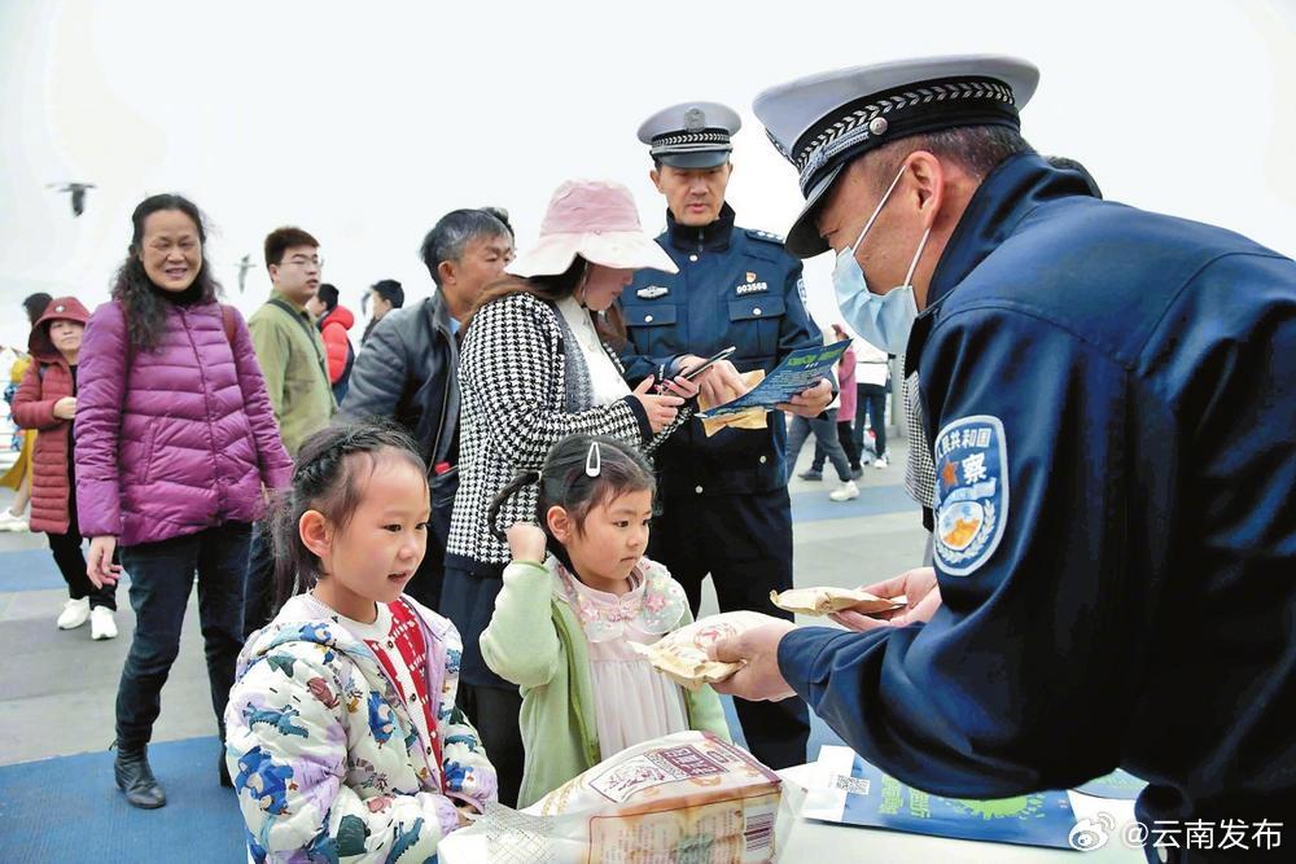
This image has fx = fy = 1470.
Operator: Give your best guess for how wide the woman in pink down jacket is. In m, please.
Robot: approximately 0.54 metres
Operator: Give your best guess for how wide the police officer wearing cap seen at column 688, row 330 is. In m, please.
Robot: approximately 0.52 metres
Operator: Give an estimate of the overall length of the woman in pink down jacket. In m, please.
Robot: approximately 1.60 metres
